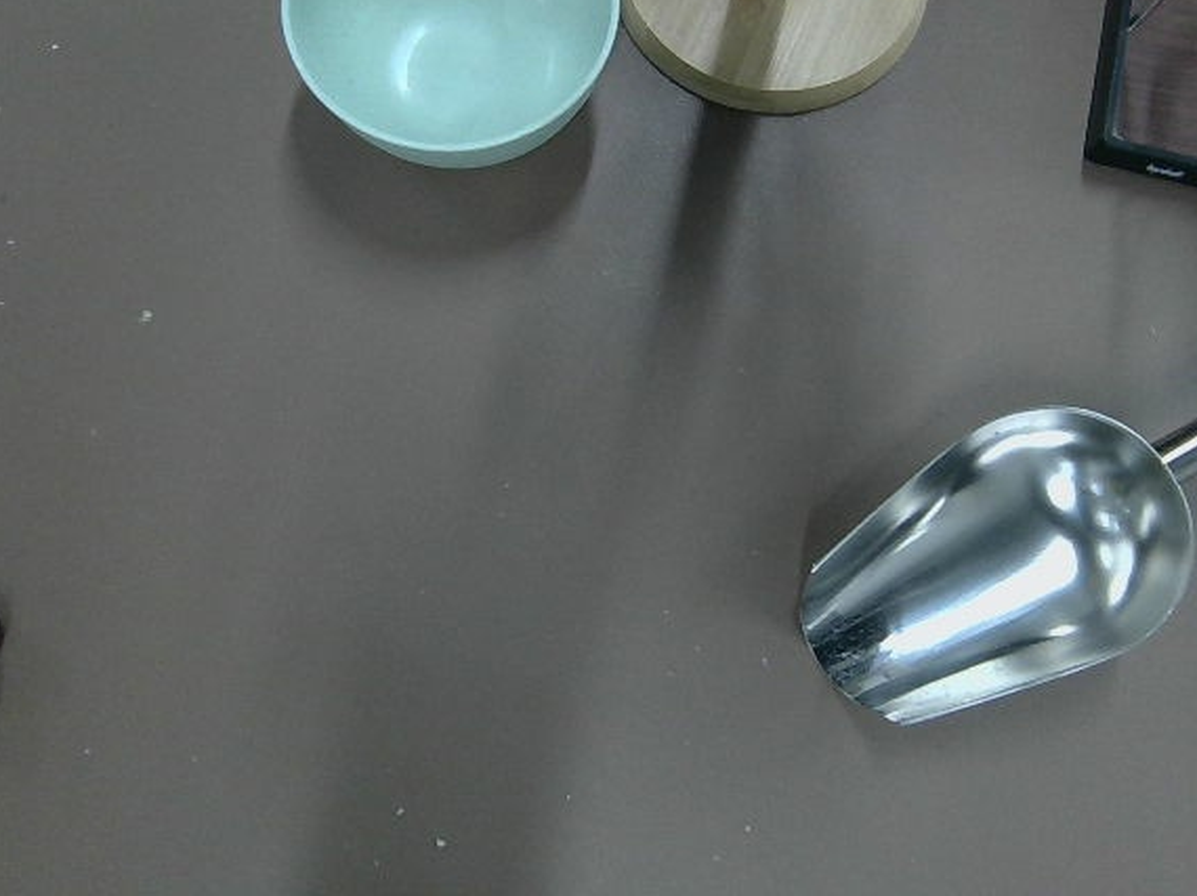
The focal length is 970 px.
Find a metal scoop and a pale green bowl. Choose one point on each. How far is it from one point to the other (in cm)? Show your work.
Metal scoop: pixel (1034, 550), depth ≈ 38.0 cm
Pale green bowl: pixel (450, 13), depth ≈ 43.6 cm
Difference across the image ≈ 33.3 cm
Depth difference = 43.6 - 38.0 = 5.6 cm
Total distance = √(difference across the image² + depth difference²) = √(33.3² + 5.6²) = 33.8 cm
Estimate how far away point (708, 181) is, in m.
0.436
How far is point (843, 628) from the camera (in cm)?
38.1
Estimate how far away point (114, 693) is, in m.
0.378
